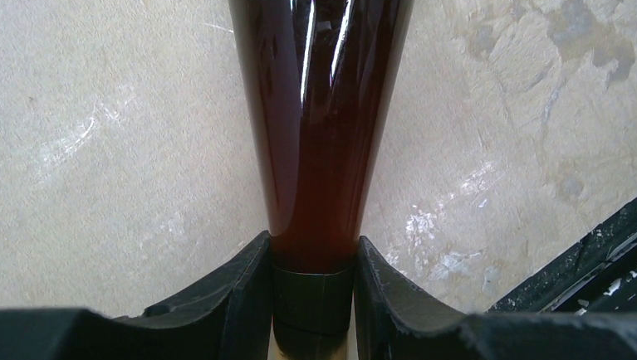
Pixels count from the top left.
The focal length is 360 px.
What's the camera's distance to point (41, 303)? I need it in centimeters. Around 14.8 cm
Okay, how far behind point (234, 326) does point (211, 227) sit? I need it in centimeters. Around 7.2 cm
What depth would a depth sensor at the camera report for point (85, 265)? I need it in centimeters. Around 14.9 cm
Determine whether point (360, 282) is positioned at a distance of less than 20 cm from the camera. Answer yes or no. Yes
